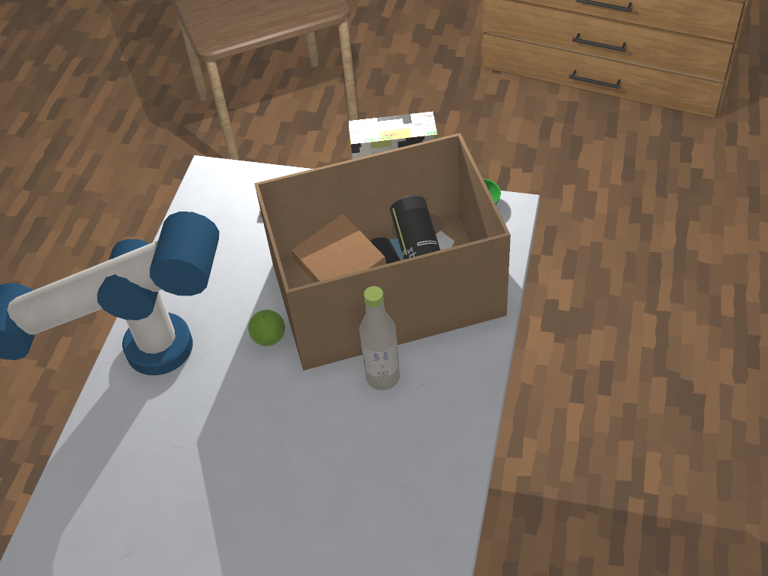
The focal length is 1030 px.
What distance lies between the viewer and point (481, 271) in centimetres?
174.3

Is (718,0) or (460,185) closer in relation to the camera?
(460,185)

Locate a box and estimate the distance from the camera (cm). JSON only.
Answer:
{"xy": [337, 251], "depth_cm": 178.9}

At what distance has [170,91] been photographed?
3.336 m

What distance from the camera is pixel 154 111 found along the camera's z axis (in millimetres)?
3280

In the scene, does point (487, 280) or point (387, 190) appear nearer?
point (487, 280)

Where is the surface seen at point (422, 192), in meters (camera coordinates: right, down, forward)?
(0.073, -0.180, 1.932)

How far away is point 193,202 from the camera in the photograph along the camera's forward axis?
209.1cm

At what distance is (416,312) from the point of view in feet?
5.833

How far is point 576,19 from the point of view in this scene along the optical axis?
9.913 ft

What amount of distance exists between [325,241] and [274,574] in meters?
0.571

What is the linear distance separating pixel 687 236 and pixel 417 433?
54.90 inches

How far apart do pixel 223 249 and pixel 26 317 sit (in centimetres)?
41.3

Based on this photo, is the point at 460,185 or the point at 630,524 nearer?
the point at 460,185

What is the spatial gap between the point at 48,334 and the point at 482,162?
132.2 centimetres

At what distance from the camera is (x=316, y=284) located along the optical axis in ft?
5.412

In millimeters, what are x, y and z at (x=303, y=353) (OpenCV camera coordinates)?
(-139, 113, 1776)

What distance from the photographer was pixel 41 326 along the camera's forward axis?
5.747 feet
